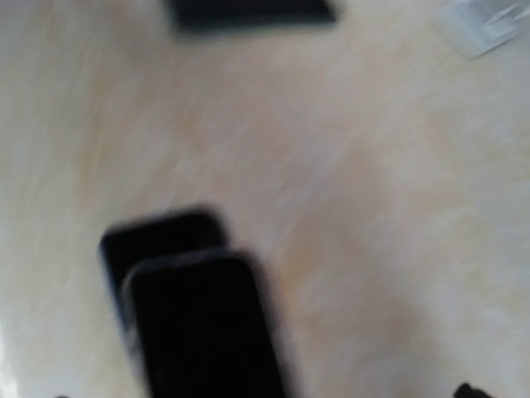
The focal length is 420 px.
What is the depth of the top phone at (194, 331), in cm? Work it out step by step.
Actual span ~ 7.6 cm
Edges: (130, 342), (267, 320)
Apparent span = sqrt((267 - 130)**2 + (342 - 320)**2) = 139 px
Depth = focal length * actual span / apparent span = 420 * 7.6 / 139 = 23.0 cm
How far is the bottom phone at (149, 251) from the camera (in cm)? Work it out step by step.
Actual span ~ 7.0 cm
Edges: (109, 282), (207, 209)
Apparent span = sqrt((207 - 109)**2 + (282 - 209)**2) = 122 px
Depth = focal length * actual span / apparent span = 420 * 7.0 / 122 = 24.1 cm
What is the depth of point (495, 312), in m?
0.29
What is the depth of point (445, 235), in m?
0.30
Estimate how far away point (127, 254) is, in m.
0.22
